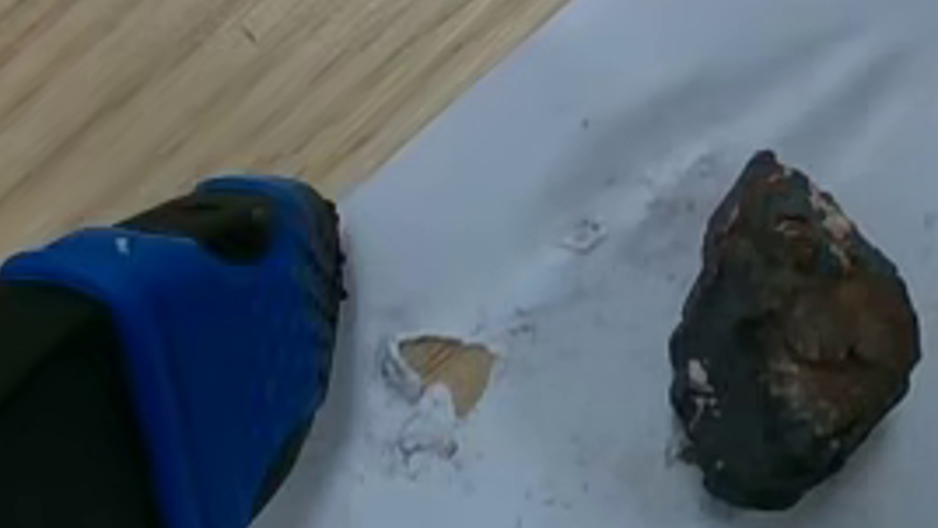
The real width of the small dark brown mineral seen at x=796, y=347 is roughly 2.2 centimetres.
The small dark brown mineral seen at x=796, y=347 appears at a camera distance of 10.4 centimetres.
